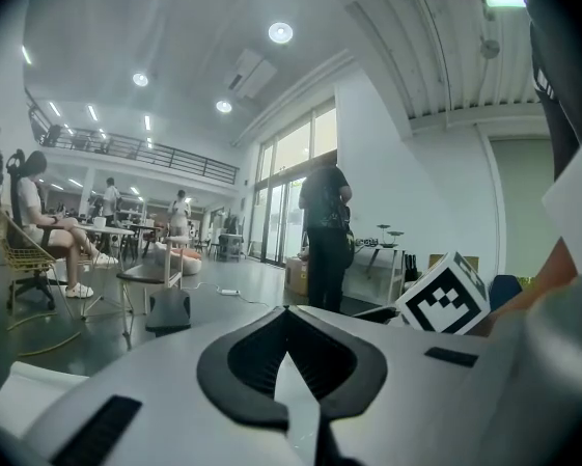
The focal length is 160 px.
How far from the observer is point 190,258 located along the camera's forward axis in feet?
7.206

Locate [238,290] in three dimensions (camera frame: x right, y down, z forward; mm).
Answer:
(-703, 768, 1964)

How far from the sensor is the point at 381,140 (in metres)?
2.160

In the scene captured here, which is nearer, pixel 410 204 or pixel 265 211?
pixel 410 204

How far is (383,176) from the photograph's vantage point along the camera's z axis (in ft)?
7.049

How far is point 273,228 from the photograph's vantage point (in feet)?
14.706

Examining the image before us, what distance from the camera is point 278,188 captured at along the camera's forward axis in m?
4.492

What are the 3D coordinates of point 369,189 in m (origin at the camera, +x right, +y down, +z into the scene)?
(1.245, -0.686, 2.304)

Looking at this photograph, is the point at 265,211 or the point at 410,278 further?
the point at 265,211

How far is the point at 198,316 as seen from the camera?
3.739 ft

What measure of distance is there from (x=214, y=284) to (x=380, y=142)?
3.363 meters

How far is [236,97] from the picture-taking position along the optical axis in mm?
3868

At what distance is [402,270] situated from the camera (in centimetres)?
165.5

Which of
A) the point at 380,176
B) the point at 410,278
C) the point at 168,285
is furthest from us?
the point at 380,176

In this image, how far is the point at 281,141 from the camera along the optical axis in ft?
15.522

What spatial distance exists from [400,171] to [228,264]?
3967 mm

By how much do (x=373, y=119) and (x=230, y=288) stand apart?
11.710 feet

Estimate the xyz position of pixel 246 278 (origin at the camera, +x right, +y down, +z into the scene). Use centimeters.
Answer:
(-77.7, 80.4, 262.5)

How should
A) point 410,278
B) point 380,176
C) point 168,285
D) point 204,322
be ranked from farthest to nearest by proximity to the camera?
point 380,176
point 410,278
point 204,322
point 168,285

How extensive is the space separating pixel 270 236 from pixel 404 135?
387.7cm

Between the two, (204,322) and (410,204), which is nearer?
(204,322)

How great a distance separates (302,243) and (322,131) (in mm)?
2837

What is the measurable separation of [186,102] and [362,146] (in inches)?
225.67
